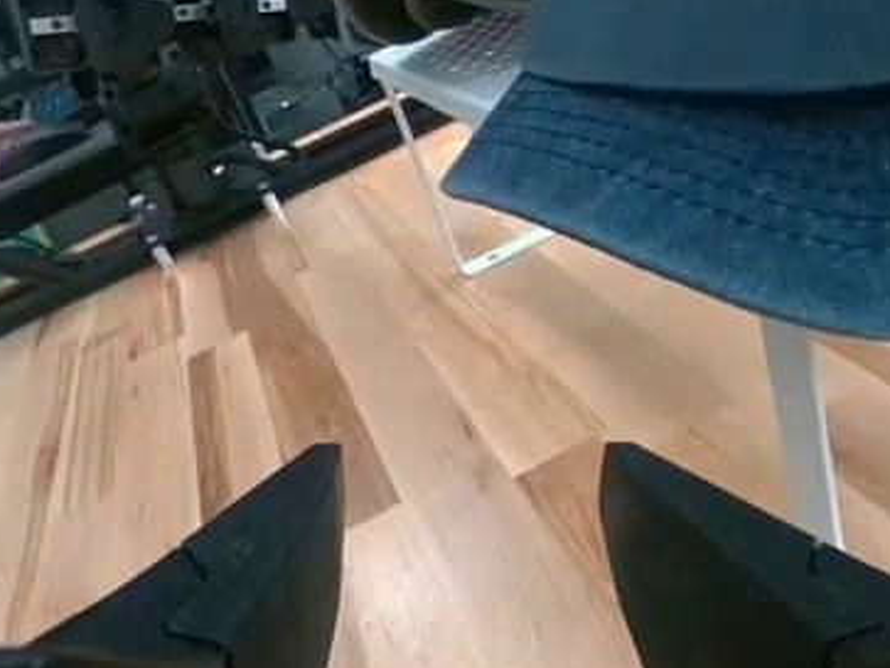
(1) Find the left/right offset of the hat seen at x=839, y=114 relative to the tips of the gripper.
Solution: right by 7.0 centimeters
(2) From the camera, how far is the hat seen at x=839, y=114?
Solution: around 14.8 centimeters
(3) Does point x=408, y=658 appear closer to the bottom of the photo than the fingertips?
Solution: yes
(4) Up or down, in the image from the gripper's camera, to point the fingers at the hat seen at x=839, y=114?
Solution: up
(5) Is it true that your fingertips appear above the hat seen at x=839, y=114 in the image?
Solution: no
